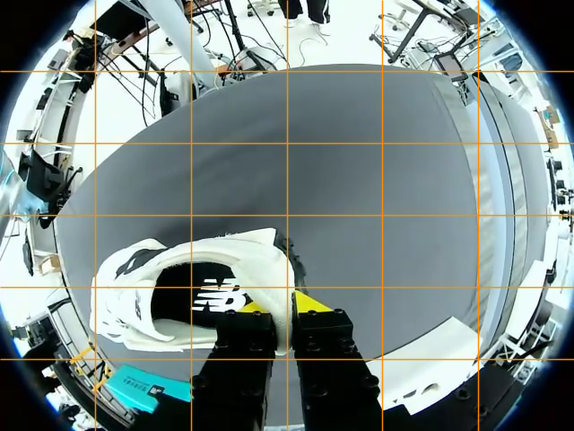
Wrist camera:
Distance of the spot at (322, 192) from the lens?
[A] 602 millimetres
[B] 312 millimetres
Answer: [B] 312 millimetres
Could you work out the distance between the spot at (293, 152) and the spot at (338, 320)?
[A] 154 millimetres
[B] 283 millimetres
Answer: [B] 283 millimetres
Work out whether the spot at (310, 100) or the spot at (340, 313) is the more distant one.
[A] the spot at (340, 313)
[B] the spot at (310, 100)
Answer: [B] the spot at (310, 100)
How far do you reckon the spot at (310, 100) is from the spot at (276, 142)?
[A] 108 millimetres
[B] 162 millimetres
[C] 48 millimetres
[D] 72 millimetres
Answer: [A] 108 millimetres
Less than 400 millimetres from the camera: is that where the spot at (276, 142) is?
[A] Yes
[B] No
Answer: [A] Yes
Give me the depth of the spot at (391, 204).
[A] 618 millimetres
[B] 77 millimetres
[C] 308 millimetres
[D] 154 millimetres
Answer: [C] 308 millimetres
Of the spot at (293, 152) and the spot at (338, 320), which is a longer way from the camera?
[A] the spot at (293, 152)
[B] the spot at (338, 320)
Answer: [A] the spot at (293, 152)
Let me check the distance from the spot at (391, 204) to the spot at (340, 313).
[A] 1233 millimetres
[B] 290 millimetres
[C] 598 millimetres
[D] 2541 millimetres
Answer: [B] 290 millimetres
